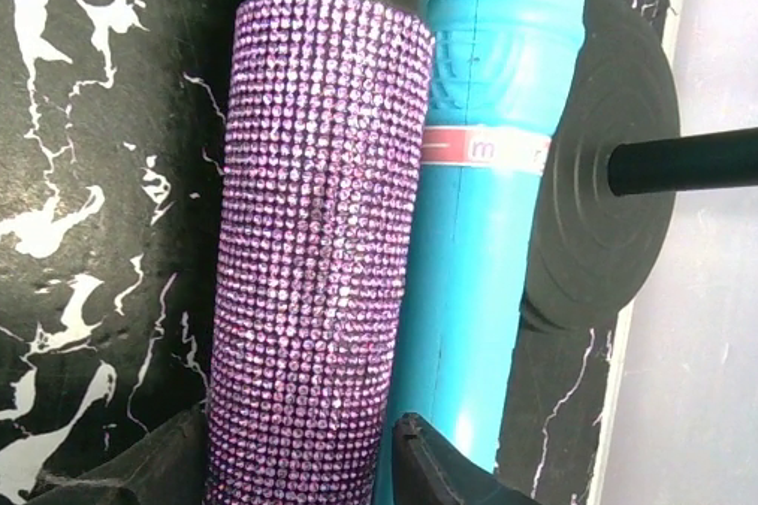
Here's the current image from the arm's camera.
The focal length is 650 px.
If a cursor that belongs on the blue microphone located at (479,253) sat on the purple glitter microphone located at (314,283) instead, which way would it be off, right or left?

Left

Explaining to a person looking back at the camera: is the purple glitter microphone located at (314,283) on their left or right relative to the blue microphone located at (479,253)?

Right

